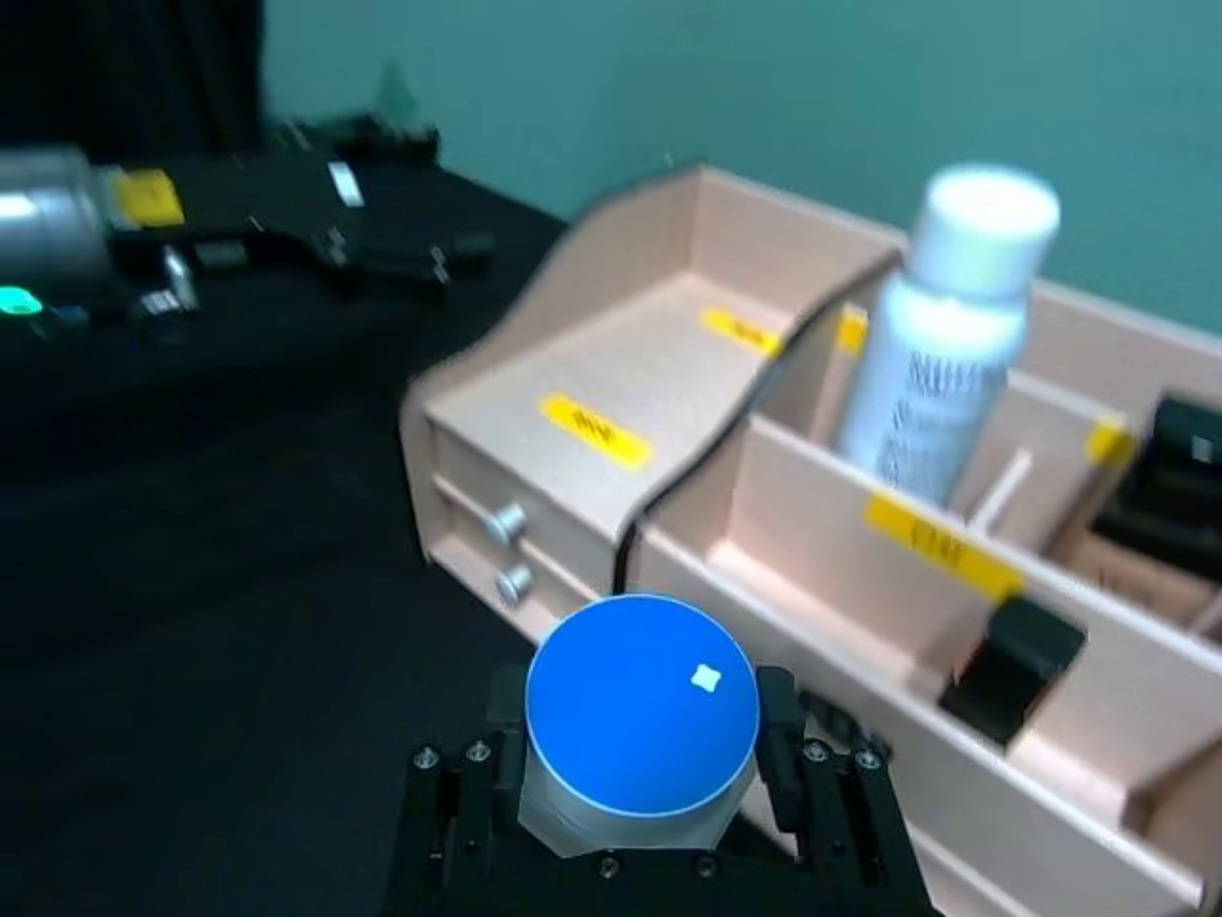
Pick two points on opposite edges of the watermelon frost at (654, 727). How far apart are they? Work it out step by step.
Real size ≈ 4.5 cm
Opposite edges: (525, 721), (757, 733)
Apparent size = √((757 - 525)² + (733 - 721)²) = 232 px
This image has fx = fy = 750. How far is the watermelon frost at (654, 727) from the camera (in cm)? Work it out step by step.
Depth = focal length × real size / apparent size = 750 × 4.5 / 232 = 14.5 cm
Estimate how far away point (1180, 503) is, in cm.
20.3
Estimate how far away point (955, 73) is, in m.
0.401
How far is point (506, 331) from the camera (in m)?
0.312
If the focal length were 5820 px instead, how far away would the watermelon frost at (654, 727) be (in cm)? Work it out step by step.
Depth = focal length × real size / apparent size = 5820 × 4.5 / 232 = 112.9 cm
